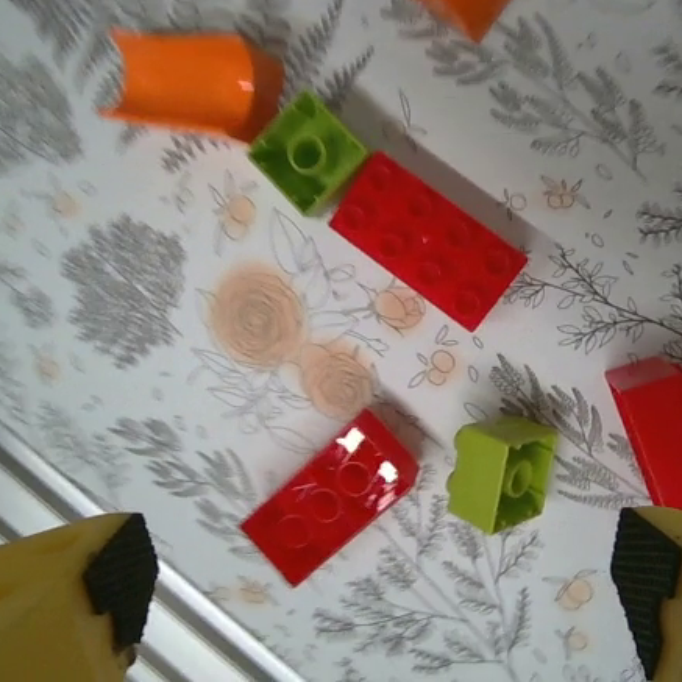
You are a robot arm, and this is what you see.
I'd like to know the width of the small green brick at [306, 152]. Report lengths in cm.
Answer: 3.2 cm
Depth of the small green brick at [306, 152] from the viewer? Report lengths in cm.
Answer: 21.1 cm
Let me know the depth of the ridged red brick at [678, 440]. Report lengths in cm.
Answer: 18.5 cm
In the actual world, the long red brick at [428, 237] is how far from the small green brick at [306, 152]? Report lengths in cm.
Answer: 5.2 cm
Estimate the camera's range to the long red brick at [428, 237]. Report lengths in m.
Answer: 0.206 m
